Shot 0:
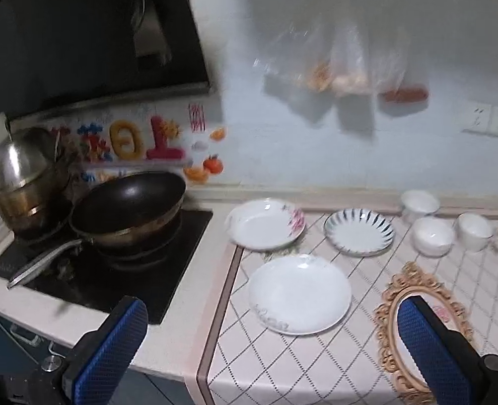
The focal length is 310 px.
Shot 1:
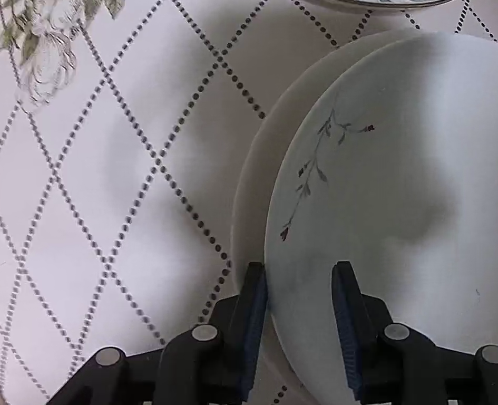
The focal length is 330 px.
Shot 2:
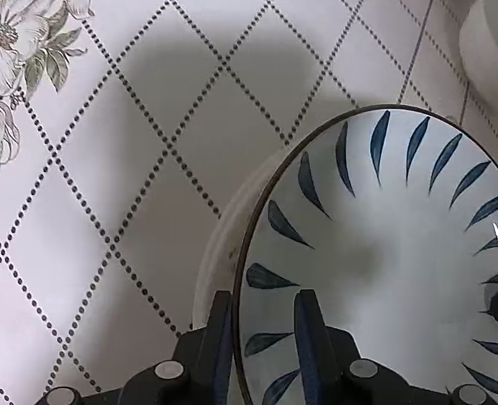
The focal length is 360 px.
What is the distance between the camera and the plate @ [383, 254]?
The plate @ [383, 254] sits about 16.6 centimeters away.
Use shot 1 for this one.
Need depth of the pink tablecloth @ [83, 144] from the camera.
About 16.2 centimeters from the camera.
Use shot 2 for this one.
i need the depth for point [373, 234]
Close to 16.5 centimeters.
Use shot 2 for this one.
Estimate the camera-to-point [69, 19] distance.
Maybe 19.5 centimeters.
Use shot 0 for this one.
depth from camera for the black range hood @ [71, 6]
Estimated at 45.9 centimeters.
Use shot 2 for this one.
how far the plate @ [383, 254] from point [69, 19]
About 23.8 centimeters.
